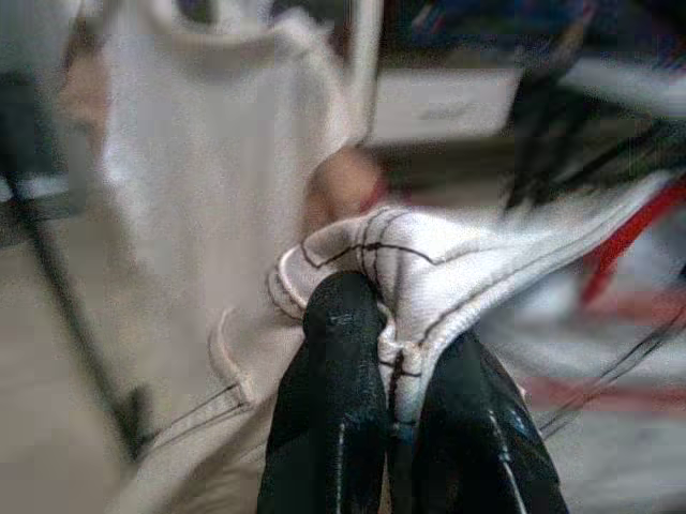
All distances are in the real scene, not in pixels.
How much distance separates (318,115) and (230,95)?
106mm

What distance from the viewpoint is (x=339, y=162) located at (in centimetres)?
43.2

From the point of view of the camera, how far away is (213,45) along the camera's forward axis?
422 millimetres

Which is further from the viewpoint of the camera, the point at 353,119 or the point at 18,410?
the point at 18,410

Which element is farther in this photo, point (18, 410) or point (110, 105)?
point (18, 410)

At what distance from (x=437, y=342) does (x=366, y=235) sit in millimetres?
32

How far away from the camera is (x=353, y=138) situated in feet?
1.395

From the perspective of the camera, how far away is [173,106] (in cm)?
49.1

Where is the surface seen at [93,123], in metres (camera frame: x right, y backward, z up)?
(-0.307, -0.519, 0.163)

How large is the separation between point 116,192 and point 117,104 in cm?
11.2

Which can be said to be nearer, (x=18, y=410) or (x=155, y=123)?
(x=155, y=123)

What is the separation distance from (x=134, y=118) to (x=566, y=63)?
0.845 meters

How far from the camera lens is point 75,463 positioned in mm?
819

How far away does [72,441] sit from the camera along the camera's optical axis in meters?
0.842

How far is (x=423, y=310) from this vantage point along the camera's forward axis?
7.0 cm

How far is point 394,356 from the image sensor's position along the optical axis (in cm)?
6.7

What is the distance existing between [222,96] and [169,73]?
0.218 feet

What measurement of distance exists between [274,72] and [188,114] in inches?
5.27

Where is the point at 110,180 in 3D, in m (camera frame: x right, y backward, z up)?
(-0.303, -0.551, 0.100)

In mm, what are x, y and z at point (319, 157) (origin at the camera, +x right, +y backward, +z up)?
(-29, -437, 101)

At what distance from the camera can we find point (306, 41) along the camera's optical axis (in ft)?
1.267
